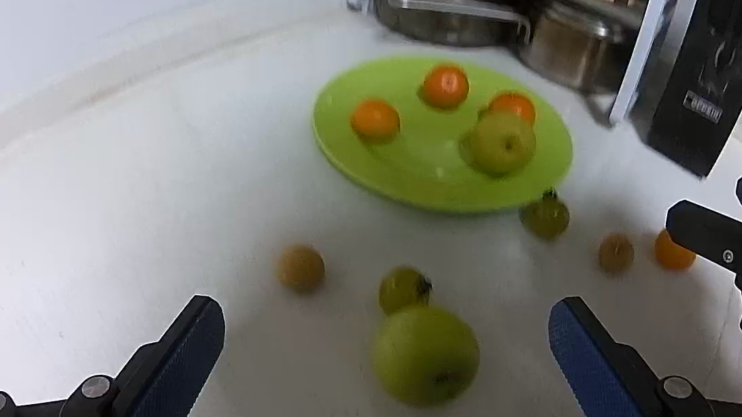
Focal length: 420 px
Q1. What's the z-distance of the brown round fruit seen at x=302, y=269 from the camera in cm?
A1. From the lens, the brown round fruit seen at x=302, y=269 is about 22.6 cm away.

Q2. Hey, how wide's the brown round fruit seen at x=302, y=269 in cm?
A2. In reality, the brown round fruit seen at x=302, y=269 is 2.7 cm wide.

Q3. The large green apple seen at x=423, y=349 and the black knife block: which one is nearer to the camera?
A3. Depth-wise, of the large green apple seen at x=423, y=349 and the black knife block, the nearer is the large green apple.

